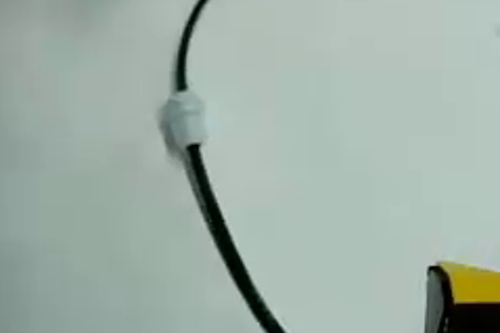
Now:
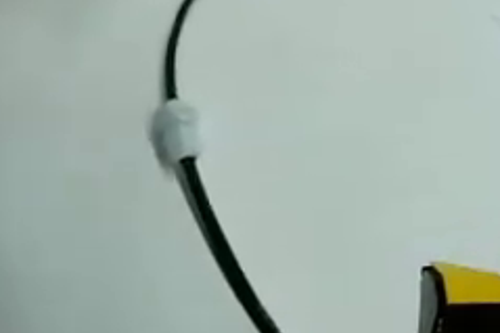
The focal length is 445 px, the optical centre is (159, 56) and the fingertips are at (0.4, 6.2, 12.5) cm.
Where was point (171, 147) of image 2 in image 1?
[179, 136]
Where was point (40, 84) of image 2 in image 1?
[59, 75]
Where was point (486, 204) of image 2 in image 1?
[476, 208]
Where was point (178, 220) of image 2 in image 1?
[182, 207]
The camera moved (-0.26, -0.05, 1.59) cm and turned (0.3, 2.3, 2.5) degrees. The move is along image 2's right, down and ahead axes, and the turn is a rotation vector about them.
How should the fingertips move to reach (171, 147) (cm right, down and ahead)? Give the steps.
In image 1: (179, 136)
Lens distortion: small
Without the rotation = (179, 136) rotated by (-0.3, -2.3, -2.5) degrees = (165, 138)
Shift in y = 138 - 147 = -9 px, too small to triangulate
Estimated depth: about 22.2 cm
Right of the camera = (x - centre x) * depth / focal length = (171 - 159) * 22.2 / 445 = 0.6 cm
Down from the camera = (y - centre y) * depth / focal length = (147 - 56) * 22.2 / 445 = 4.5 cm
From the fingertips = (right, down, depth) - fingertips = (0.6, 4.5, 22.2) - (0.4, 6.2, 12.5) = (0.2, -1.7, 9.7) cm
If I closed now, would that point be between the fingertips? no
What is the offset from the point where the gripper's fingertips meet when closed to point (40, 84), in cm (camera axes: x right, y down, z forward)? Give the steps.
In image 1: (59, 75)
Lens distortion: small
Without the rotation = (59, 75) rotated by (-0.3, -2.3, -2.5) degrees = (41, 82)
Shift in y = 82 - 84 = -2 px, too small to triangulate
Estimated depth: about 25.7 cm
Right of the camera: about -7.0 cm
Down from the camera: about 1.7 cm
From the fingertips = (right, down, depth) - fingertips = (-7.0, 1.7, 25.7) - (0.4, 6.2, 12.5) = (-7.4, -4.5, 13.2) cm
If I closed now, would that point be between the fingertips? no
